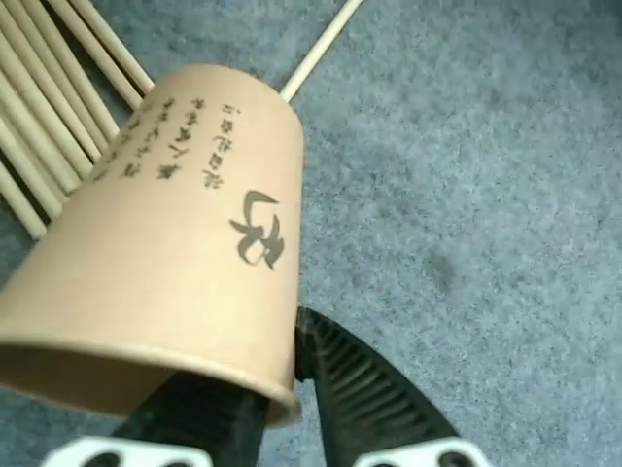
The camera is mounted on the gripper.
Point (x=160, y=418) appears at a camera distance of 8 cm.
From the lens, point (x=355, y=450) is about 8 cm away.
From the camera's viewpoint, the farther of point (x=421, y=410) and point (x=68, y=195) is point (x=68, y=195).
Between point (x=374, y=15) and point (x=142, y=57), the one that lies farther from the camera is point (x=374, y=15).
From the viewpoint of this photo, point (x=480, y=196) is 24 cm away.
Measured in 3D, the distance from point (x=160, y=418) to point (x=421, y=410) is 5 cm.
